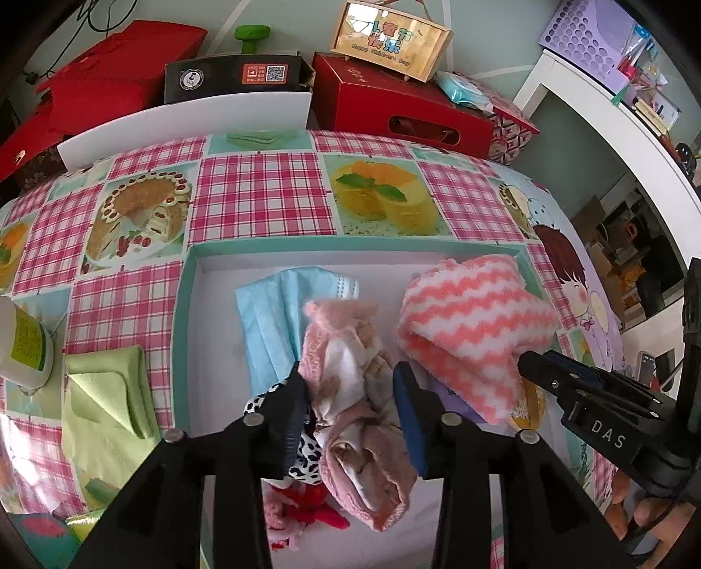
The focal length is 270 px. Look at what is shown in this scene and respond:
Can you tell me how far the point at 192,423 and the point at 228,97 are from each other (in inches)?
13.55

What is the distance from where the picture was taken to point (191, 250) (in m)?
0.146

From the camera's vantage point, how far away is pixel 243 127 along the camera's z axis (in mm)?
275

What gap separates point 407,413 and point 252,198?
207mm

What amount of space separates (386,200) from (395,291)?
3.96 inches

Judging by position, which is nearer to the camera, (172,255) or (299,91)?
(172,255)

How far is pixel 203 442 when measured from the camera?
0.220ft

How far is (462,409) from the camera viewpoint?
6.11 inches

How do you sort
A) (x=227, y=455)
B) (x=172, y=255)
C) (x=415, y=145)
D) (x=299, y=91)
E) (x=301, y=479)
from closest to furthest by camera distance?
(x=227, y=455), (x=301, y=479), (x=172, y=255), (x=299, y=91), (x=415, y=145)

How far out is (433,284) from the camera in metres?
0.157

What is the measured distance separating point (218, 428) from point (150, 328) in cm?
8.4

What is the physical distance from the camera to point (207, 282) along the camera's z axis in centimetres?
16.5

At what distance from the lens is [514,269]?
17.2cm

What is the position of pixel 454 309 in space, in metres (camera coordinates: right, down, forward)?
(0.060, 0.005, 0.145)

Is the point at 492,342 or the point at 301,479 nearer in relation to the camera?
the point at 301,479

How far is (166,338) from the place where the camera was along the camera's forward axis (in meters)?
0.148

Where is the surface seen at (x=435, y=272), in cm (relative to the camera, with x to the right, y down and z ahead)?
(5.4, -1.8, 16.3)
